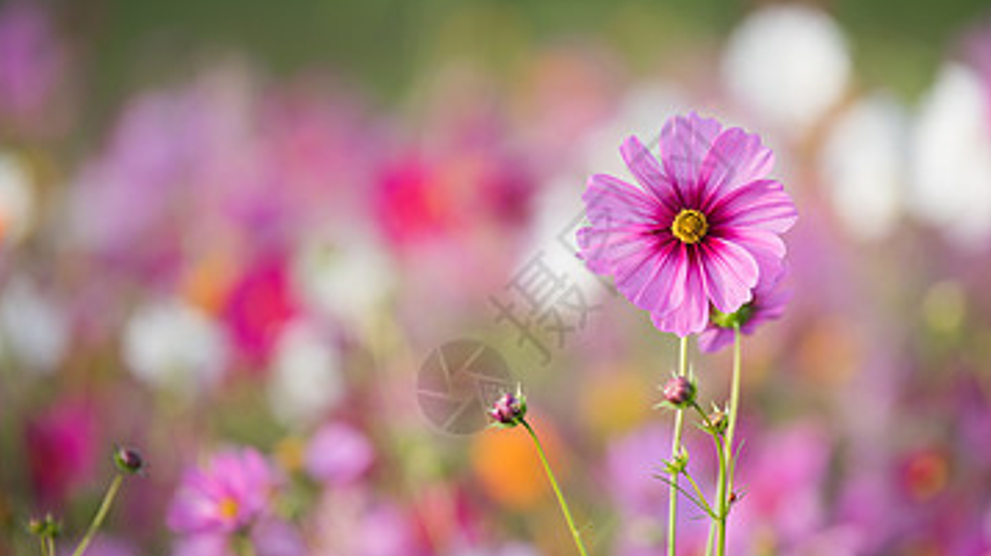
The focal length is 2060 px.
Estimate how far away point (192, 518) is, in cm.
88.1
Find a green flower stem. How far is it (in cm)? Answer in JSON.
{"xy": [582, 549], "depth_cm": 74.8}
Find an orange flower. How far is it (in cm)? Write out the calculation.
Position in the image: (513, 463)
Opposite edges: (471, 457), (557, 466)
Span in the image = √((557 - 471)² + (466 - 457)²) = 86 px
Physical span ≈ 5.1 cm
Depth = focal length × physical span / span in the image = 2060 × 5.1 / 86 = 122.2 cm
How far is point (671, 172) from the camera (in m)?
0.78
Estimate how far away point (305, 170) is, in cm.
169.8
